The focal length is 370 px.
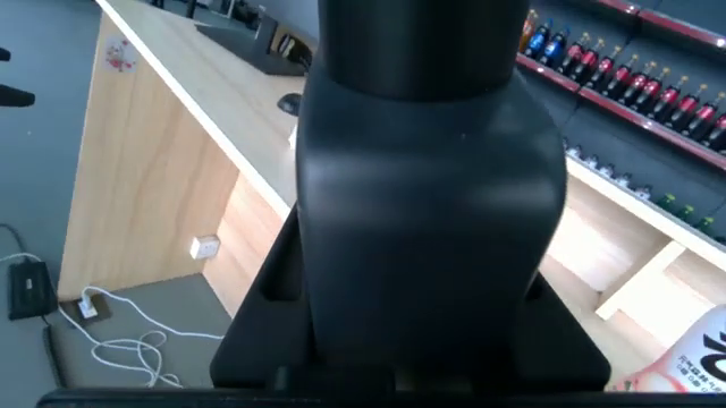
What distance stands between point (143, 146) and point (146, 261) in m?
0.48

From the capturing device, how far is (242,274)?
142.2 centimetres

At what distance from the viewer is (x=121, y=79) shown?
932 mm

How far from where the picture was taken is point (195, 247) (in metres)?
1.42

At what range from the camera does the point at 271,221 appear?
131.0cm

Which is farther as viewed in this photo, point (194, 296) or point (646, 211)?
point (194, 296)

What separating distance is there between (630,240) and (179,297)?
4.728ft

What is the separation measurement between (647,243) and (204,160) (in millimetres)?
1186

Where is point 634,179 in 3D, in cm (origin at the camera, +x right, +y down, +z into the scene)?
(139.1, -12.1, 187.5)

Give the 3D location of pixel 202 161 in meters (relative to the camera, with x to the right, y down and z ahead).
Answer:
(-0.523, -0.138, 1.226)

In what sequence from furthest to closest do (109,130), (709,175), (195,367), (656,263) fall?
(709,175) > (195,367) > (109,130) > (656,263)

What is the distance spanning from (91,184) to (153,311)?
1.765 ft

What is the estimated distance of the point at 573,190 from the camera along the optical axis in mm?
687

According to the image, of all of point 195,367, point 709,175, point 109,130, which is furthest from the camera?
point 709,175

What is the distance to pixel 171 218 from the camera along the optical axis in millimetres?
1288

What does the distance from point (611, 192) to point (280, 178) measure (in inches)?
20.16

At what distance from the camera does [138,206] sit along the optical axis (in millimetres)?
1188

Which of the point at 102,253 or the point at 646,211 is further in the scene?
the point at 102,253

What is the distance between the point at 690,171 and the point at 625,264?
61.01 inches

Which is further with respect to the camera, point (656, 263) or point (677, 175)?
point (677, 175)

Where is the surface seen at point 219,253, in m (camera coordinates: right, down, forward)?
(-0.563, 0.199, 1.479)

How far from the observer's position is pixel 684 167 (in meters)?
1.74

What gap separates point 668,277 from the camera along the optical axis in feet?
1.96
